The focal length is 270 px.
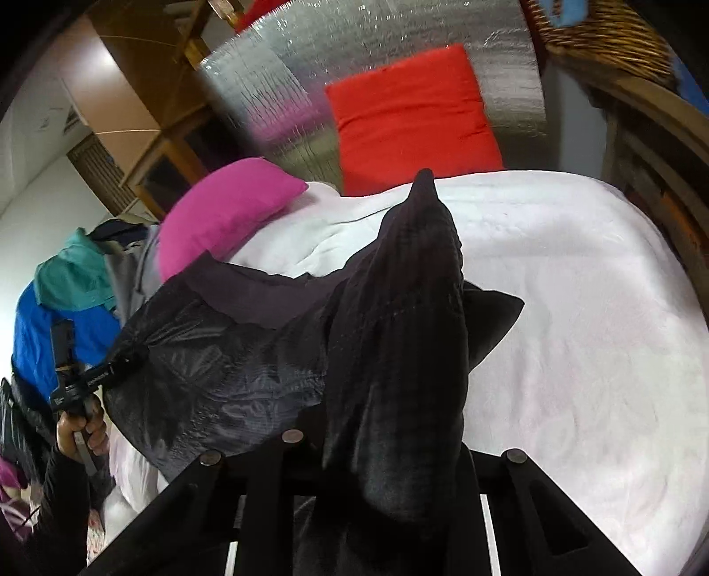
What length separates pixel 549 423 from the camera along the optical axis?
0.192 m

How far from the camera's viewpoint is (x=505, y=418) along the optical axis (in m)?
0.214

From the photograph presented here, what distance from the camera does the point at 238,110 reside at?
66.3 cm

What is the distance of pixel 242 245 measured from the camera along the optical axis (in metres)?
0.541

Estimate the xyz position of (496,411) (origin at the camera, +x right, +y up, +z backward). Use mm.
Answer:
(129, -96, -220)

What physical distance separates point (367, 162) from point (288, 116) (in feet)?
1.266

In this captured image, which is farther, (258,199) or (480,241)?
(258,199)

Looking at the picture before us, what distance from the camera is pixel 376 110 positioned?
53.1 cm

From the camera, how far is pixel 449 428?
0.066 meters

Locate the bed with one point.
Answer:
(576, 354)

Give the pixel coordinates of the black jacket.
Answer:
(231, 354)

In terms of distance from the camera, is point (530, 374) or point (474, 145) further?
point (474, 145)

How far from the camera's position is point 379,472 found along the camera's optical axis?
0.206ft

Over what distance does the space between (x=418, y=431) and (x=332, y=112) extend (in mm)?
869

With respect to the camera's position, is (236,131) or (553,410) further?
(236,131)

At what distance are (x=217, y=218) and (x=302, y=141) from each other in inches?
19.87

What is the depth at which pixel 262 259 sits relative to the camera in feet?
1.727

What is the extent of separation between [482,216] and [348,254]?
232mm

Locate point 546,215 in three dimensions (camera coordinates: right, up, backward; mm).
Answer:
(285, 145, -325)
